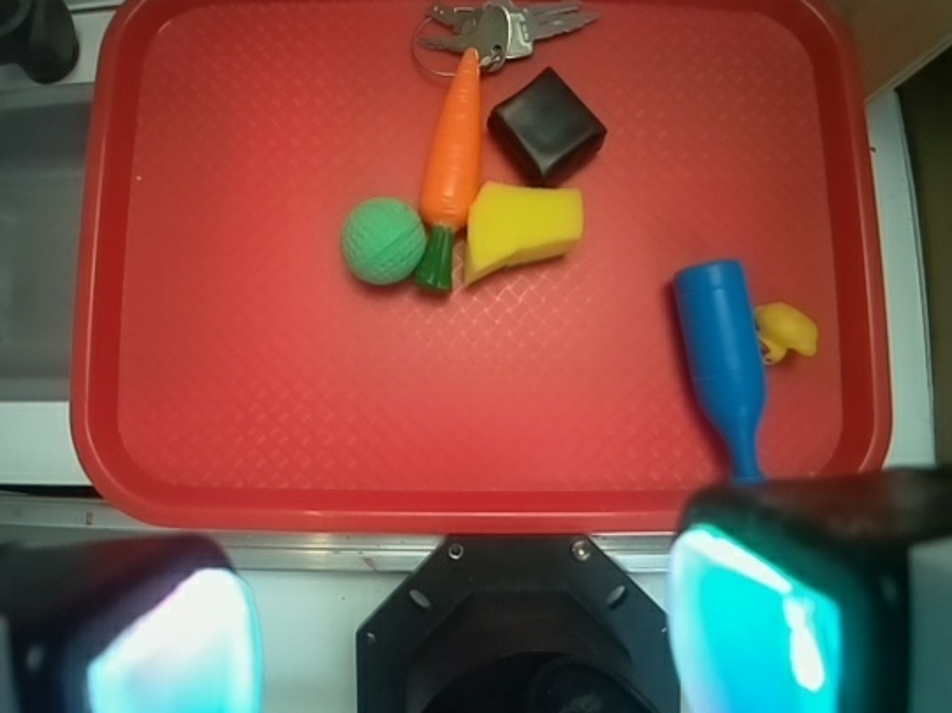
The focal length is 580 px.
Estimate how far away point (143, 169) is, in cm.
30.3
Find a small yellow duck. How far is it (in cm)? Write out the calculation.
Pixel: (785, 331)
Edges: (782, 303), (791, 349)
Span in the image = √((791 - 782)² + (349 - 303)²) = 47 px
True span ≈ 2.4 cm
Depth = focal length · true span / span in the image = 580 · 2.4 / 47 = 29.6 cm
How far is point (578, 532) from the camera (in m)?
0.276
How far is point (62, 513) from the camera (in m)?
0.294
